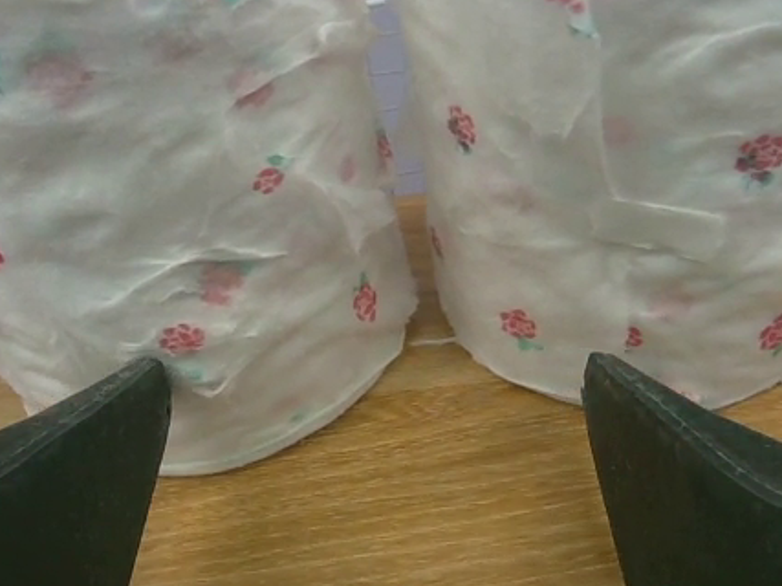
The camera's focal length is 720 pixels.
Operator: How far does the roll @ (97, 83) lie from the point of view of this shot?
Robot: 113 mm.
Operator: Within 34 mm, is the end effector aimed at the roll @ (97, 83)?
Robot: No.
